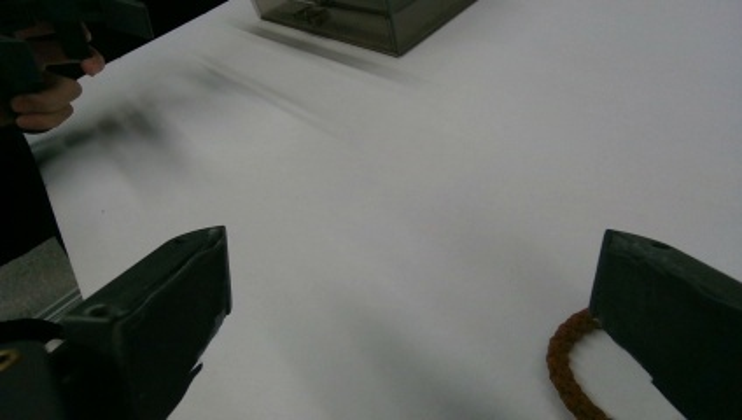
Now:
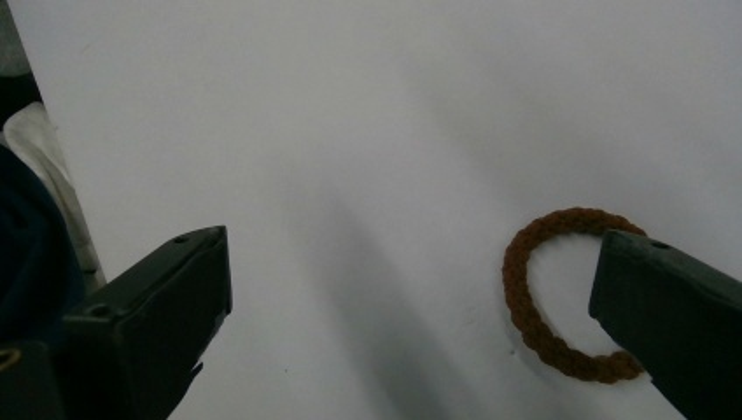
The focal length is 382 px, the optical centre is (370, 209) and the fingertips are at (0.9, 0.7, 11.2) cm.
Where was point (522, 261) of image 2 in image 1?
[566, 350]
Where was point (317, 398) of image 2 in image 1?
out of view
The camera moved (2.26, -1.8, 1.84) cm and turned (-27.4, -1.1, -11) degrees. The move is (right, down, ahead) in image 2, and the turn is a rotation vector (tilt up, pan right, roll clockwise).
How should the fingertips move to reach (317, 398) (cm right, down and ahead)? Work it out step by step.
Same point in image 1: out of view, so can't triangulate
Estimated depth ≈ 13.0 cm
Right of the camera = (x - centre x) · depth / focal length = (317 - 370) · 13.0 / 382 = -1.8 cm
Down from the camera = (y - centre y) · depth / focal length = (398 - 209) · 13.0 / 382 = 6.4 cm
From the fingertips = (right, down, depth) - fingertips = (-1.8, 6.4, 13.0) - (0.9, 0.7, 11.2) = (-2.7, 5.7, 1.8) cm
If I closed now, would that point be between the fingertips? no
